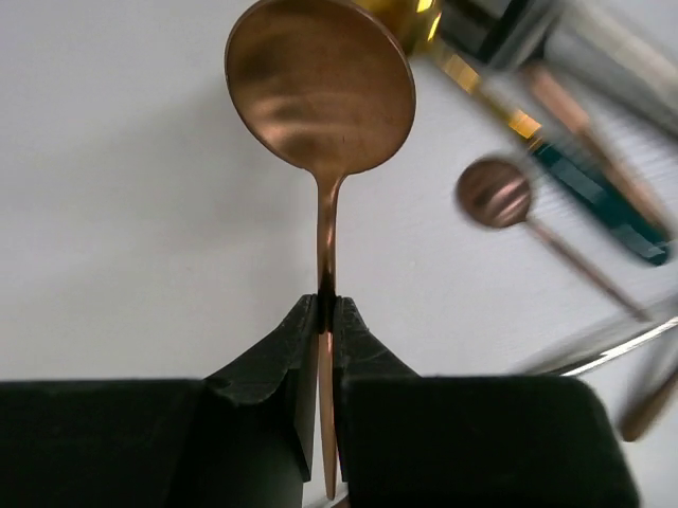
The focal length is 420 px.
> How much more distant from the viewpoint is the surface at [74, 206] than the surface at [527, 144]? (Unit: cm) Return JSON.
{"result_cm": 2.6}
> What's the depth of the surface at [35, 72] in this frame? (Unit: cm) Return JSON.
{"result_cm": 15.8}
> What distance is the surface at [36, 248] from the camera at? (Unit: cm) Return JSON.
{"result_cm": 19.7}
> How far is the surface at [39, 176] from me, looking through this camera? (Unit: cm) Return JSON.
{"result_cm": 17.9}
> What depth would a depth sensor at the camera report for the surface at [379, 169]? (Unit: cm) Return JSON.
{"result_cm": 17.0}
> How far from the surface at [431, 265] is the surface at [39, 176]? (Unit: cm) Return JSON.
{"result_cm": 17.8}
